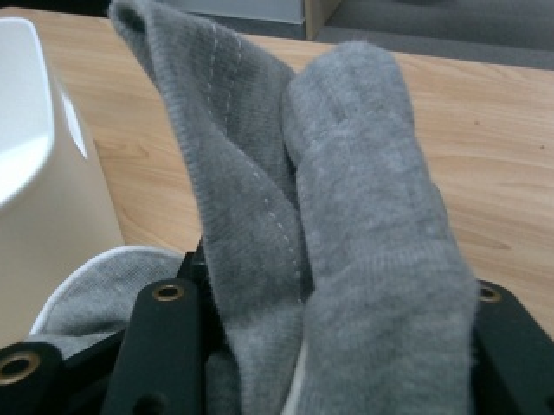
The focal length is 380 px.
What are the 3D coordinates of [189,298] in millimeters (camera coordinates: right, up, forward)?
(-17, -18, 73)

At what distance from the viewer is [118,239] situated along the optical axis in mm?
220

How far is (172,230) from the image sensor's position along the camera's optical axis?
0.790ft

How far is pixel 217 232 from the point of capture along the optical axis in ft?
0.238

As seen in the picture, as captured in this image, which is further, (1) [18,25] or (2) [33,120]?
(2) [33,120]

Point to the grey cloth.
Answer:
[319, 215]

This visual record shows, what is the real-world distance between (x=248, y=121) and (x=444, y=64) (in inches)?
11.70

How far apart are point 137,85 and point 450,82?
0.277m

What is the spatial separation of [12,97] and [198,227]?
18.9 cm

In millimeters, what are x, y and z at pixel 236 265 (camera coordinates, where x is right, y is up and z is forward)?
(-8, -12, 75)

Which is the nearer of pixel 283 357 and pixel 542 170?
pixel 283 357

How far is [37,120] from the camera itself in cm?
31.0

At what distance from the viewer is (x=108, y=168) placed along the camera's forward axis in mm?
285

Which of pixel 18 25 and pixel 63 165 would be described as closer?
pixel 63 165

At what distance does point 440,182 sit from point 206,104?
203 millimetres

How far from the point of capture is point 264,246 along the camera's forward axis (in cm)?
7.7

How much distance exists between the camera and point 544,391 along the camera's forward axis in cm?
5.1

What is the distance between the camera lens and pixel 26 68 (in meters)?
0.273
